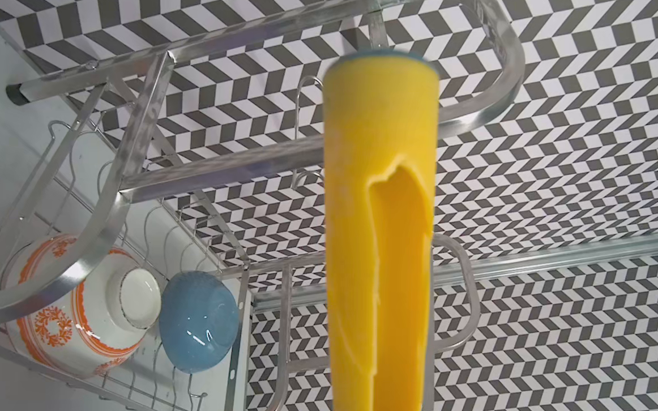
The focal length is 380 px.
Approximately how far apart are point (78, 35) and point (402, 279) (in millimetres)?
451

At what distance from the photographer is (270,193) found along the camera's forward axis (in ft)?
1.968

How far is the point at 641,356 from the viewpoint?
2.074 ft

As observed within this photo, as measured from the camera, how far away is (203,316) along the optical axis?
461mm

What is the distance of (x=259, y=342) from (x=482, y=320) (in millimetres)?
478

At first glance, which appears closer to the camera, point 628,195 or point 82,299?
point 82,299

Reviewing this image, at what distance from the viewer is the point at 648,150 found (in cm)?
53.6

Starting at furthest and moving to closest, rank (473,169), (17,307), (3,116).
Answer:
(473,169) > (3,116) > (17,307)

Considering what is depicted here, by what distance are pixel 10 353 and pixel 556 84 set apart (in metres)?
0.605

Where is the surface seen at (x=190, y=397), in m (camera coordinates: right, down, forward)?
(-0.213, 0.280, 0.567)

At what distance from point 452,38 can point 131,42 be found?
328 millimetres

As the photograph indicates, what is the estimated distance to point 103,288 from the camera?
1.000 feet

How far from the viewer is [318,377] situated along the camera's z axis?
0.756 meters

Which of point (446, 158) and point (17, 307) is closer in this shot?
point (17, 307)

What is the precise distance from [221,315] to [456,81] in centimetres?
39.5

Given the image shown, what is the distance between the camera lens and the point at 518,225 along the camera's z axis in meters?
0.674

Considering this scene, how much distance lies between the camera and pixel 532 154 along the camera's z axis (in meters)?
0.536

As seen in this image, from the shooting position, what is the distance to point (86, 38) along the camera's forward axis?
1.320ft

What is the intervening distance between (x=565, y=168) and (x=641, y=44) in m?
0.186

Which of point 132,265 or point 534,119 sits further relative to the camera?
point 534,119

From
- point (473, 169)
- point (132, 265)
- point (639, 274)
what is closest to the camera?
point (132, 265)

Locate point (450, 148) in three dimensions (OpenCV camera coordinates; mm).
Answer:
(167, -70, 523)

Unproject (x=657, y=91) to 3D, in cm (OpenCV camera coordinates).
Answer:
(39.5, -12.8, 45.9)
